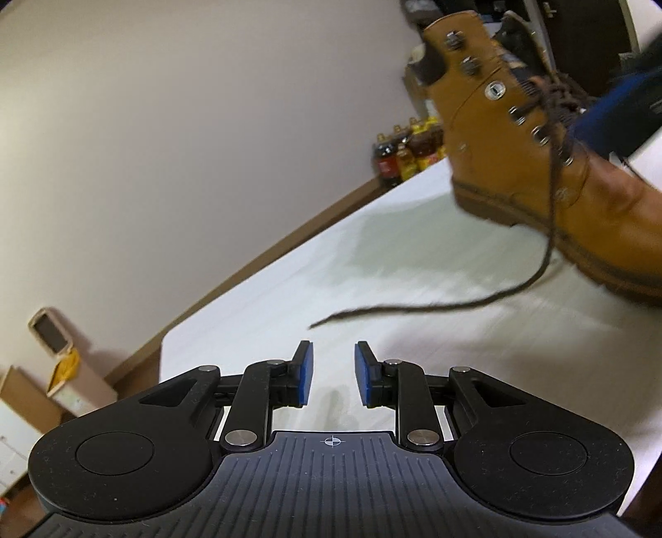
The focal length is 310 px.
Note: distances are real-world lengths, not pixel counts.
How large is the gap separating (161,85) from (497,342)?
1703 millimetres

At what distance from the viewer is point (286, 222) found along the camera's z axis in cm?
182.4

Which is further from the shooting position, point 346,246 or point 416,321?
point 346,246

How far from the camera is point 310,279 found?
348 mm

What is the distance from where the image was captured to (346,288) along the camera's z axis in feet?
1.02

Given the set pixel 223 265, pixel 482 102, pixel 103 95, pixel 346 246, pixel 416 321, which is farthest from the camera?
pixel 223 265

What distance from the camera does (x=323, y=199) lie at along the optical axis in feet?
6.17

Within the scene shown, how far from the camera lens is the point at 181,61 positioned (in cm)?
117.7

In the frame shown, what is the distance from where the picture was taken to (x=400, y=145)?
1739 mm

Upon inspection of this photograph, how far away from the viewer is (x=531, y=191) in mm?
178

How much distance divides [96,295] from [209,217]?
0.83 m

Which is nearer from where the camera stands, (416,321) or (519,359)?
(519,359)

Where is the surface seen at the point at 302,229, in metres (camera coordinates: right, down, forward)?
(-0.172, -0.249, 1.892)

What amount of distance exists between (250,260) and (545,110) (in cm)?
178.6

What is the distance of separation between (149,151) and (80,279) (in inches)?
32.06

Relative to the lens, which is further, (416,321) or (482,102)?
(416,321)

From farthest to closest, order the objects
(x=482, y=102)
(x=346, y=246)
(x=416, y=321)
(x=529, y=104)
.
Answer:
1. (x=346, y=246)
2. (x=416, y=321)
3. (x=482, y=102)
4. (x=529, y=104)

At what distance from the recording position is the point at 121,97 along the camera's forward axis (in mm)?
1101

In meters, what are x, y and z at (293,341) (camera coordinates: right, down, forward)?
(-0.035, 0.066, 0.282)

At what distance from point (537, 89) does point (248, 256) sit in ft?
5.81

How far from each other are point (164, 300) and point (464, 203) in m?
1.77

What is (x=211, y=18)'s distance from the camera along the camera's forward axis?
113.3 cm

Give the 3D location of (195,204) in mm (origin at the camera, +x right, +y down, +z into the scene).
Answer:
(-725, -354, 1530)
